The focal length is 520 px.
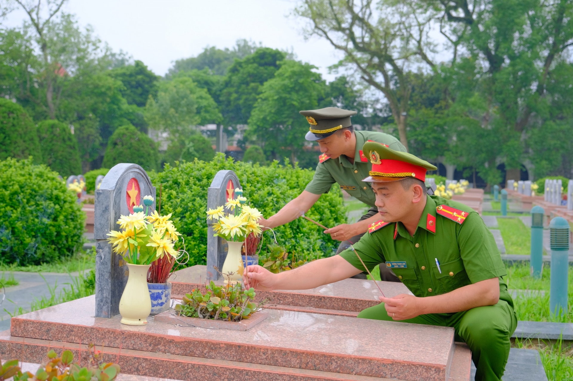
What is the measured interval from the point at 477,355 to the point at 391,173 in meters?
1.12

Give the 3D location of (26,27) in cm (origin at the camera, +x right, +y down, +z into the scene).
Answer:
(-1800, -1128, 3616)

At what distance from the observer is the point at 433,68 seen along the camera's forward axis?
34.1m

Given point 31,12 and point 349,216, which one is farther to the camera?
point 31,12

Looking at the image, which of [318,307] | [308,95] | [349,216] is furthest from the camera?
[308,95]

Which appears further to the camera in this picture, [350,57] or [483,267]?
[350,57]

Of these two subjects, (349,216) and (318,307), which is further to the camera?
(349,216)

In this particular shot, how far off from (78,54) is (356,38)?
21.1m

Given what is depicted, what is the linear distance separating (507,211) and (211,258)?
62.5 feet

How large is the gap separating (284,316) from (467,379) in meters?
1.15

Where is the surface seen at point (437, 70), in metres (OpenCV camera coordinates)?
(9.79, -7.80, 34.00)

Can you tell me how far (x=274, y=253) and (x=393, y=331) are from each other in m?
1.99

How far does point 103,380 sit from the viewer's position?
1.75 meters

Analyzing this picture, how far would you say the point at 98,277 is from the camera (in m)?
3.06

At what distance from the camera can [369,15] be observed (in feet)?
101

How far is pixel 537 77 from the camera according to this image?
103 feet

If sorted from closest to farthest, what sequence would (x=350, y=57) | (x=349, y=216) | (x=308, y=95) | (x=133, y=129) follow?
(x=349, y=216)
(x=133, y=129)
(x=350, y=57)
(x=308, y=95)

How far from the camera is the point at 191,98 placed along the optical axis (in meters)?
41.5

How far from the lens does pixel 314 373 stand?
247 cm

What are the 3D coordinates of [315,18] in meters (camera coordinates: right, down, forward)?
(1.66, -9.93, 30.16)

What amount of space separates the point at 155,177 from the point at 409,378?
4.40 meters

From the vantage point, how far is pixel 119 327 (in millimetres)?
2812

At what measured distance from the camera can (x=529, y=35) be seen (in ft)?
103
